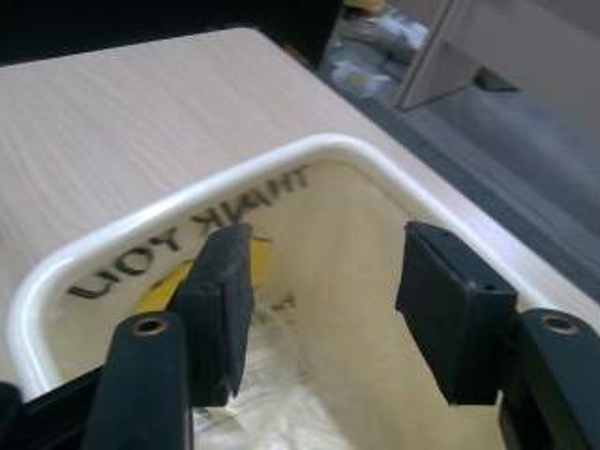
camera to the plastic bag liner at (334, 394) distance pls
Reply in plain English. -> 26.0 cm from the camera.
Not the pixel distance, the real one: how far is the bin at (165, 210) from the plastic bag liner at (334, 394)? Reply in plain English. -> Around 17.7 cm.
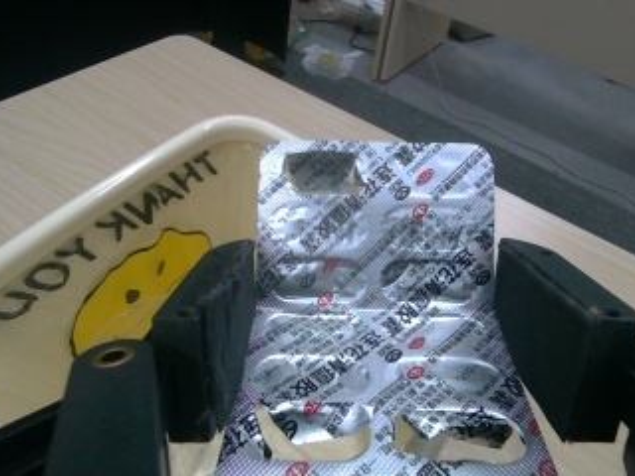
camera to the silver foil blister pack at (376, 199) distance pls
Reply in plain English. -> 10.1 cm from the camera.
Not the pixel distance, the real one: how far is the spot at (534, 34) from the silver foil blister pack at (376, 199)? Reply in plain English. -> Around 150.6 cm.
